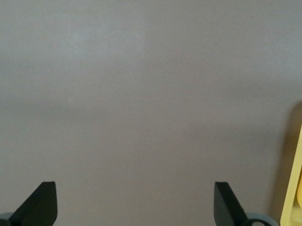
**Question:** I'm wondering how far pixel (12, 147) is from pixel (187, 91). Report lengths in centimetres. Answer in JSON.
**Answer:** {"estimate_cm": 39.3}

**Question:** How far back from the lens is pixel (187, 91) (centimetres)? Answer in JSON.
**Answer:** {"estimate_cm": 49.7}

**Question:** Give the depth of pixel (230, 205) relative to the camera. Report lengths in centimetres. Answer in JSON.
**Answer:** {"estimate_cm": 12.5}

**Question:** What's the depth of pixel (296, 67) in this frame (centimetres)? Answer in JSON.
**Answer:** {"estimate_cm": 46.0}

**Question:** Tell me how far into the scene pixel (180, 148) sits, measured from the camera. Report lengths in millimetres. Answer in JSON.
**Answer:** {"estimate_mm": 519}

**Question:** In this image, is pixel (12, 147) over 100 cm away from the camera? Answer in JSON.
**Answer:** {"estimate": false}

